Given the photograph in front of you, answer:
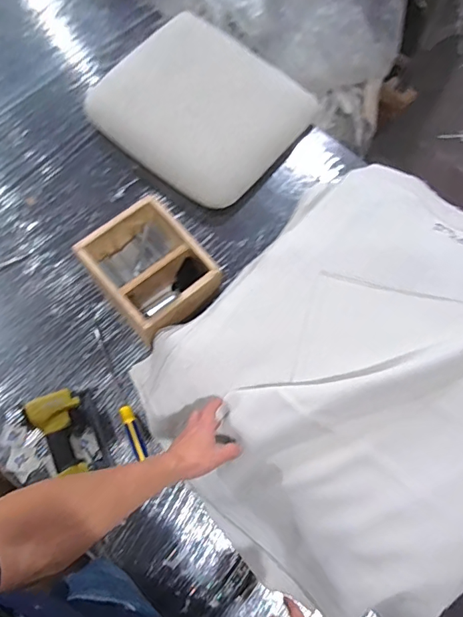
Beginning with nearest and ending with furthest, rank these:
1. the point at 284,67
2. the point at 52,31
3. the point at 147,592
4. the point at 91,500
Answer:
the point at 91,500 < the point at 147,592 < the point at 52,31 < the point at 284,67

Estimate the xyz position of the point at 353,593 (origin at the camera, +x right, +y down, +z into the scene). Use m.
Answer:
(0.194, 0.455, 0.673)

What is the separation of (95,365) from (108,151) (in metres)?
0.504

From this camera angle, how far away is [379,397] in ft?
2.160

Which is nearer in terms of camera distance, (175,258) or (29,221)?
(175,258)

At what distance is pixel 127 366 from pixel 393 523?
1.870 ft

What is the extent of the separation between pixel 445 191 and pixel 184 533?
1886 millimetres

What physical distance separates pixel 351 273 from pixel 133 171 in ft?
1.889

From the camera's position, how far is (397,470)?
656 millimetres

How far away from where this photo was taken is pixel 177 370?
29.54 inches

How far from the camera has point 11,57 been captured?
1.177 m

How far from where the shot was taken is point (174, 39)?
3.632ft

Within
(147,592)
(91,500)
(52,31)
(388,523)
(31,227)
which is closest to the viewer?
(91,500)

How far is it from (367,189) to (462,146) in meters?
1.581

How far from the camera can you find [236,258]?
1.012m

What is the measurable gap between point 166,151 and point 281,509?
78.4 centimetres

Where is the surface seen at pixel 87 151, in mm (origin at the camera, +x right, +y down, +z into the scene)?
(-333, -362, 1079)

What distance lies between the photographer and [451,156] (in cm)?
208.2

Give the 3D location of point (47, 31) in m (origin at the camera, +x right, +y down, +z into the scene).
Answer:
(-0.465, -0.698, 1.204)

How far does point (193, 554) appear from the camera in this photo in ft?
2.608

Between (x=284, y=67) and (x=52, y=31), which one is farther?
(x=284, y=67)

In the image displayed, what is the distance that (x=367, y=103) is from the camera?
1.815 metres

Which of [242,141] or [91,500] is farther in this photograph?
[242,141]
